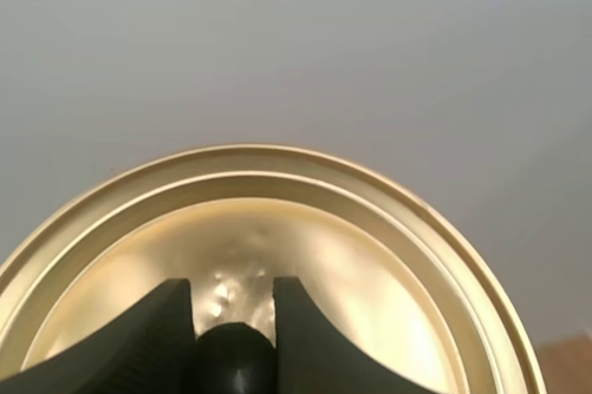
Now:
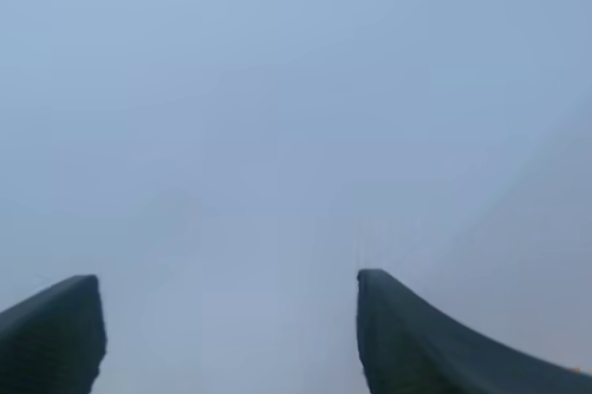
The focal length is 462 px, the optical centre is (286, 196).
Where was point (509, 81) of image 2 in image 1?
[436, 200]
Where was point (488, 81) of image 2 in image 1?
[423, 200]
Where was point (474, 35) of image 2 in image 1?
[417, 179]
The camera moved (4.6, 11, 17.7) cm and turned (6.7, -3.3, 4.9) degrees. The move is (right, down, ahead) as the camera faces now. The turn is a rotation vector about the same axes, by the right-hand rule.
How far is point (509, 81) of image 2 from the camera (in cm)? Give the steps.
Match in image 1: (436, 200)
Lens distortion: small
Without the rotation = (436, 200) rotated by (-6.7, 3.3, -4.9) degrees = (469, 241)
Shift in y = 241 - 81 = 160 px
Pixels from centre = 241 - 196 = 45 px
Depth = (focal length * move down - pixels from centre * move ahead) / shift = (462 * 11 - 45 * 17.7) / 160 = (5082 - 796.5) / 160 = 4285.5 / 160 = 26.8 cm
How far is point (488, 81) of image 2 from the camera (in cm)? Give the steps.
Match in image 1: (423, 200)
Lens distortion: small
Without the rotation = (423, 200) rotated by (-6.7, 3.3, -4.9) degrees = (456, 242)
Shift in y = 242 - 81 = 161 px
Pixels from centre = 242 - 196 = 46 px
Depth = (focal length * move down - pixels from centre * move ahead) / shift = (462 * 11 - 46 * 17.7) / 161 = (5082 - 814.2) / 161 = 4267.8 / 161 = 26.5 cm
